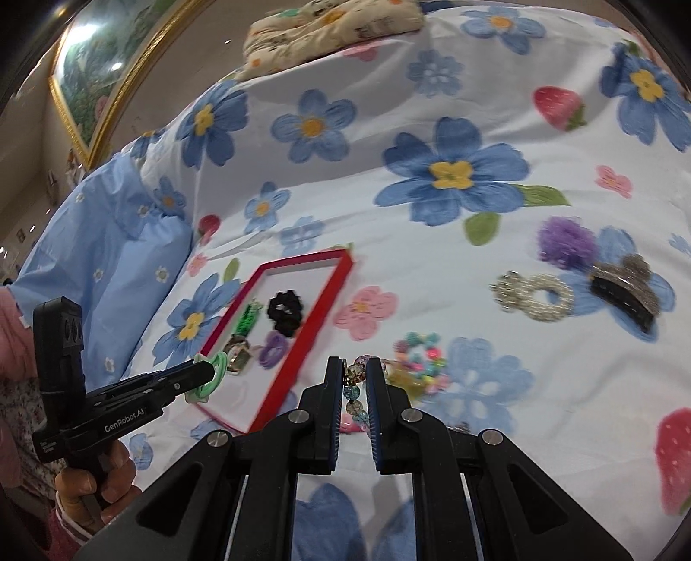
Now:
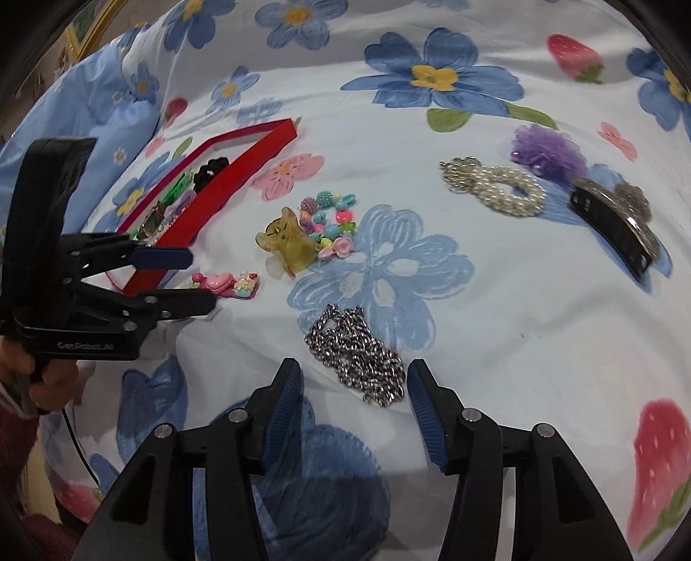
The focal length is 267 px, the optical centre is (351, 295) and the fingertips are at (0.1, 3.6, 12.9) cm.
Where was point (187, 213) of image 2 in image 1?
[289, 361]
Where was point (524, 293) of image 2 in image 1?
[567, 382]
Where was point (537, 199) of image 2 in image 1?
[567, 303]
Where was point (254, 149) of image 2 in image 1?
[328, 289]
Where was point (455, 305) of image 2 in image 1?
[525, 404]
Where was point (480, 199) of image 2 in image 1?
[527, 313]
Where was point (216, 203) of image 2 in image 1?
[308, 345]
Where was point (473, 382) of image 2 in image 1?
[543, 453]
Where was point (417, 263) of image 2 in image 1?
[497, 383]
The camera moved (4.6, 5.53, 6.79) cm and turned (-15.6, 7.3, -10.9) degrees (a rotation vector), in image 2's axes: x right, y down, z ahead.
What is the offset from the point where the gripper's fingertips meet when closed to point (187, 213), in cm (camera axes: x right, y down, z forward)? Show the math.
In image 1: (289, 361)
Lens distortion: too large to triangulate
Depth ≈ 21.2 cm
Right of the camera ≈ -15.7 cm
Down from the camera ≈ -7.9 cm
Offset = (right, down, depth) − fingertips = (-15.7, -7.9, 21.2) − (0.1, 3.6, 12.9) = (-15.8, -11.5, 8.3) cm
Between the fingers? no
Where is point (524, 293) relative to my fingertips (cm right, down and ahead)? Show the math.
In image 1: (567, 382)
Lens distortion: too large to triangulate
Depth ≈ 12.6 cm
Right of the camera ≈ 9.6 cm
Down from the camera ≈ -0.1 cm
Offset = (right, down, depth) − fingertips = (9.6, -0.1, 12.6) − (0.1, 3.6, 12.9) = (9.5, -3.7, -0.3) cm
Between the fingers? no
